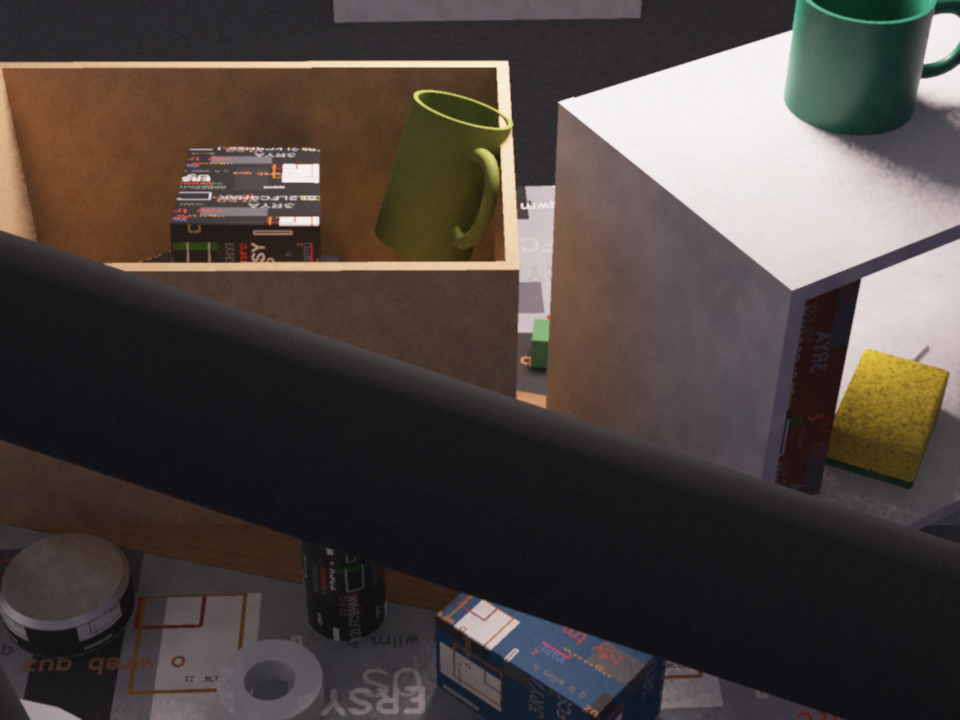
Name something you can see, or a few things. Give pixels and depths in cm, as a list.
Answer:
- sponge (887, 418): 113.6 cm
- mug (443, 178): 108.5 cm

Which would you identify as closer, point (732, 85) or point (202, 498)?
point (202, 498)

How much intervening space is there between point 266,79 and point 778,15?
7.805ft

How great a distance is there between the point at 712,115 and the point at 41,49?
8.155 ft

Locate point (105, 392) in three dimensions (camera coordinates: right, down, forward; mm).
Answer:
(-126, 11, 536)

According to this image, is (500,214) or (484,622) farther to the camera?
(500,214)

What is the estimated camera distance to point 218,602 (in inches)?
41.95

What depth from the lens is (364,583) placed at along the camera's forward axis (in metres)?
1.004

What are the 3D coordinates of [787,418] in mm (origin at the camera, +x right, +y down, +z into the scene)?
(206, 39, 1072)

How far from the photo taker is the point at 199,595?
3.511ft

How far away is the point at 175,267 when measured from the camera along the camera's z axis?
3.224ft

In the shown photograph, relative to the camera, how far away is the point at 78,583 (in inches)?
40.59

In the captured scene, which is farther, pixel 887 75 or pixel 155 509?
pixel 155 509

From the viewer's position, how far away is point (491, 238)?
1275 millimetres

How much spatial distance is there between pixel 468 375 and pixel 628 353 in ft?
0.366

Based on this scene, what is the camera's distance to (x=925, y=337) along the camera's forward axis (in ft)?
4.157

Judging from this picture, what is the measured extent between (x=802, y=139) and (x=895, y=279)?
14.14 inches

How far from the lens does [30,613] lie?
1.011 meters
